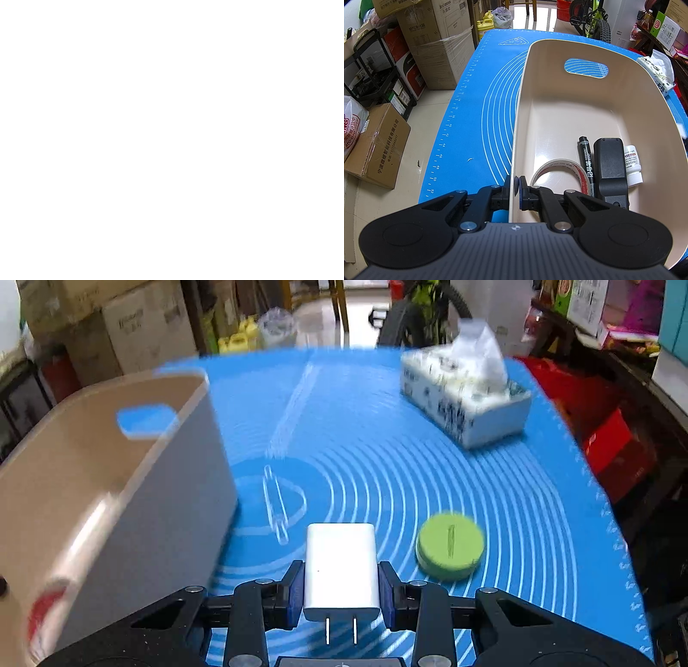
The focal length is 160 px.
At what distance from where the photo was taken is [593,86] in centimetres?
25.4

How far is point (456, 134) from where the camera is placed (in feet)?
0.837

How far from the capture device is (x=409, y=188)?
63.6 centimetres

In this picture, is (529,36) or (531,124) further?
(529,36)

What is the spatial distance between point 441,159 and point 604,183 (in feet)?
0.791

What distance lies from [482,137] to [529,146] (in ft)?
0.252

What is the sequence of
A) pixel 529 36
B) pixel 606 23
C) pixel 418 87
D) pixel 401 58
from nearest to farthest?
1. pixel 529 36
2. pixel 606 23
3. pixel 401 58
4. pixel 418 87

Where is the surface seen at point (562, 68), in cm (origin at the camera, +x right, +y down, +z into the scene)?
(7.4, -11.8, 23.7)

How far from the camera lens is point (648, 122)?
0.183m

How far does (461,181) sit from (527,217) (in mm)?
107

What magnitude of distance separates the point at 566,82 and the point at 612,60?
0.093 metres

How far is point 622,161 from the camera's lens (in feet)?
0.618

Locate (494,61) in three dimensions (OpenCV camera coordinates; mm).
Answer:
(-54, -191, 353)

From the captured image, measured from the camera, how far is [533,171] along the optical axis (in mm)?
221

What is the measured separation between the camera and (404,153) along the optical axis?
72.6cm

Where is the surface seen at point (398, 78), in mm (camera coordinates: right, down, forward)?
(-683, -359, 683)

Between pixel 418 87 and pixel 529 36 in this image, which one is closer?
pixel 529 36

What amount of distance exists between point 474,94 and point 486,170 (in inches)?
6.16

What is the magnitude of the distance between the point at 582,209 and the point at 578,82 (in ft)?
0.797

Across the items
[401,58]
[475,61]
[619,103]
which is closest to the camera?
[619,103]

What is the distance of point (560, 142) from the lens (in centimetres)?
24.6

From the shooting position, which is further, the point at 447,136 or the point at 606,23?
the point at 606,23

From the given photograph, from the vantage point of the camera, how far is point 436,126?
2.650 feet
